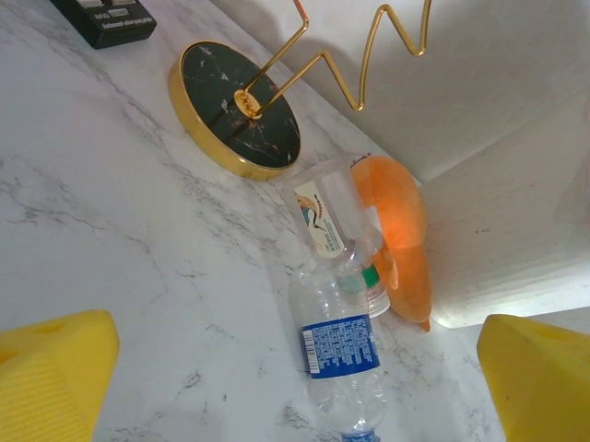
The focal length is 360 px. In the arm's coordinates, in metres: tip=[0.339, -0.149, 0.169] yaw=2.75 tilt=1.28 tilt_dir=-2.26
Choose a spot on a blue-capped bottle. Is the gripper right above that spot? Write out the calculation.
Blue-capped bottle: at (330, 315)
Where the gripper would land: (84, 401)
Error right in the image ~ 0.149 m
Error up in the image ~ 0.080 m
Image right, in the arm's axes = (cos(yaw), sin(yaw)) = (cos(2.75), sin(2.75)) = (-0.924, 0.382)
Image up, in the arm's axes = (-sin(yaw), cos(yaw)) = (-0.382, -0.924)
Move = error right * image right + error up * image up = 0.149 * (-0.924, 0.382) + 0.080 * (-0.382, -0.924) = (-0.168, -0.017) m
Goal = tip + move = (0.339, -0.149) + (-0.168, -0.017) = (0.171, -0.166) m
Distance to move = sqrt((-0.168)**2 + (-0.017)**2) = 0.169 m
Lined up (within 0.02 m)? 0.169 >= 0.02, so no
